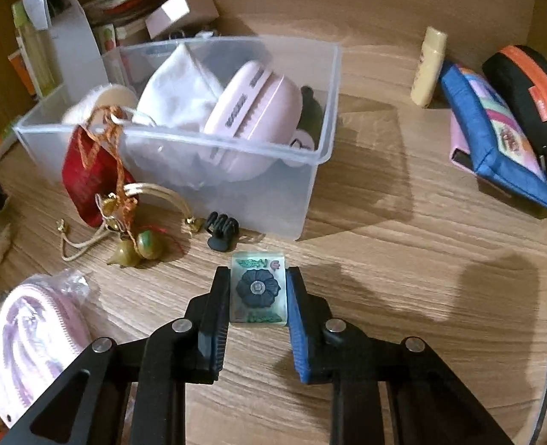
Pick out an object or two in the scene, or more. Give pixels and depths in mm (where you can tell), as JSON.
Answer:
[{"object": "pink case", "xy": [255, 115], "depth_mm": 109}, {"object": "orange-black case", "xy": [533, 102]}, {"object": "clear plastic bin", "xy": [274, 194]}, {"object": "black clip", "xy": [222, 228], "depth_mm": 152}, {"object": "blue pouch", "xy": [494, 145]}, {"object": "dark flower", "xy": [258, 292], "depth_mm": 110}]

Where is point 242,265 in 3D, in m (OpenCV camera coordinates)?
(-0.014, 0.019, 0.116)

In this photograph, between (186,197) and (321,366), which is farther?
(186,197)

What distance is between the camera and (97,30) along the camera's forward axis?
0.216m

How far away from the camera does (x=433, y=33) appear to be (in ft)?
0.621

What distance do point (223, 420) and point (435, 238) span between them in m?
0.175

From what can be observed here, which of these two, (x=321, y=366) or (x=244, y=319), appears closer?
(x=321, y=366)

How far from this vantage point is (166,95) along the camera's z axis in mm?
149

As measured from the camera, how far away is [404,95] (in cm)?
28.0

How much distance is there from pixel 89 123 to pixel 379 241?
19.2cm

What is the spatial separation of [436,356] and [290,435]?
0.085m

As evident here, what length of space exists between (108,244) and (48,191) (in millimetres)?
121

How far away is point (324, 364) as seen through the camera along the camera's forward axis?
6.5cm

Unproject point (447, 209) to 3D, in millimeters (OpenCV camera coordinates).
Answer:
(139, -9, 177)

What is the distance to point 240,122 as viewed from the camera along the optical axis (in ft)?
0.356

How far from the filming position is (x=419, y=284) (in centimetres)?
14.5

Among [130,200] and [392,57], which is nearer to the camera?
[130,200]

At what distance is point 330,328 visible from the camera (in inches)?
3.01
